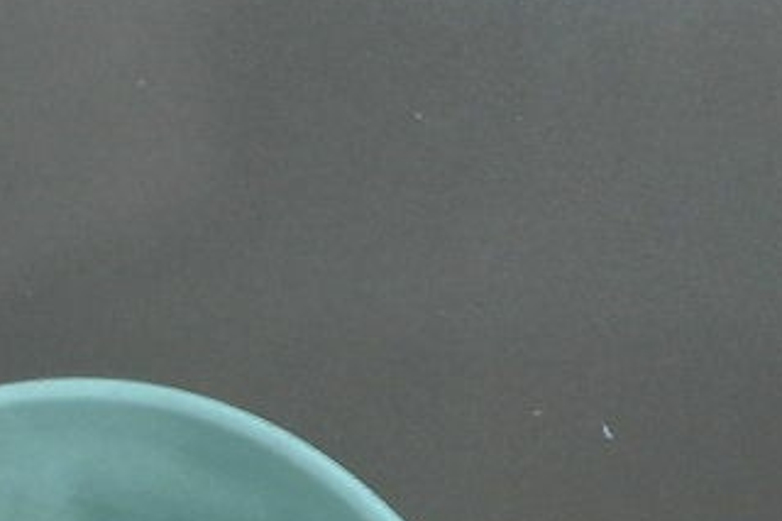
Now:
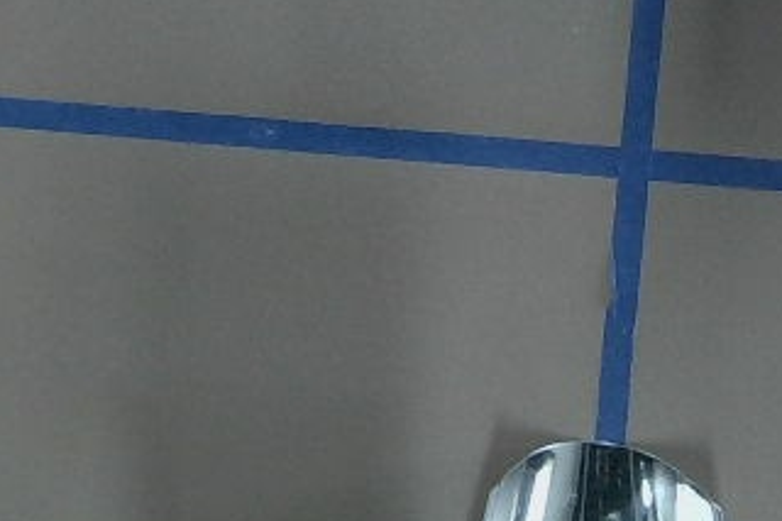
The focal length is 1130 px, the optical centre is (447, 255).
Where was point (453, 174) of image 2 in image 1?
out of view
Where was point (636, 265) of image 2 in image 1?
out of view
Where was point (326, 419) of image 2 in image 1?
out of view
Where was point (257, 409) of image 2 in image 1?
out of view
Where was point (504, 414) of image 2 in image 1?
out of view
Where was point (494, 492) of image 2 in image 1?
out of view
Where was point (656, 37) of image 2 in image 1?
out of view
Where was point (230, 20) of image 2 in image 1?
out of view
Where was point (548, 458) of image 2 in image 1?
out of view
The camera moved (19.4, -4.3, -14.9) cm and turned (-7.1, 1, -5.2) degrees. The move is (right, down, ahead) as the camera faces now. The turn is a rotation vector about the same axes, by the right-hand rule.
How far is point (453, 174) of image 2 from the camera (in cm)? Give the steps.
Match in image 1: out of view, so can't triangulate
Depth by eye ≈ 36.4 cm
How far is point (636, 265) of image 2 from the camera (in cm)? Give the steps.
Match in image 1: out of view, so can't triangulate
Depth by eye ≈ 36.0 cm
